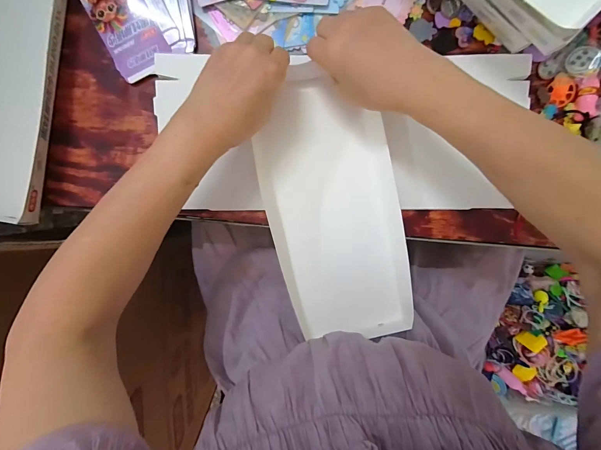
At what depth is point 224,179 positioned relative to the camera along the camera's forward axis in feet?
1.183

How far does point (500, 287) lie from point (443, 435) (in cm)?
39.4

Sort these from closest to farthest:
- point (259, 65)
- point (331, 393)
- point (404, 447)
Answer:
point (404, 447), point (331, 393), point (259, 65)

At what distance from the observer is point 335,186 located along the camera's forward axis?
0.370m

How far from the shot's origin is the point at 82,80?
0.355m

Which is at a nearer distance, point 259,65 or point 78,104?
point 259,65

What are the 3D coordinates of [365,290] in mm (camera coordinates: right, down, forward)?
(87, 88, 393)

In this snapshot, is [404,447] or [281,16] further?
[281,16]

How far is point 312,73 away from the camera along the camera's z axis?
0.356m

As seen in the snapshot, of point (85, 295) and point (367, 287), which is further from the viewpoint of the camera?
point (367, 287)

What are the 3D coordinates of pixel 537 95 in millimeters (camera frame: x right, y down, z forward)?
(295, -162, 376)

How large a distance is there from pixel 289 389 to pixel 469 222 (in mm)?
307

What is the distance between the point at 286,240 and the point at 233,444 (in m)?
0.216

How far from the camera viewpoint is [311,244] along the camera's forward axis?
381mm

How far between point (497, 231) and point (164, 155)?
0.412 metres

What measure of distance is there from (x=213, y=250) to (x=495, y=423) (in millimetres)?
392

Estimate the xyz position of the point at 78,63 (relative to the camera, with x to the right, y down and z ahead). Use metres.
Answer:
(-0.268, -0.194, 0.353)

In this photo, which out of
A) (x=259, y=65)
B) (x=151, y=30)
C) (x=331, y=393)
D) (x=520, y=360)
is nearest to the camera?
(x=331, y=393)

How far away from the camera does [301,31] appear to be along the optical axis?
0.362 m

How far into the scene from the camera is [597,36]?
0.364 metres

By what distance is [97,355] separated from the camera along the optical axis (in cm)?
22.7

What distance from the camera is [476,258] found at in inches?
20.21

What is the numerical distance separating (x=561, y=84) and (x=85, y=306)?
56.6 centimetres
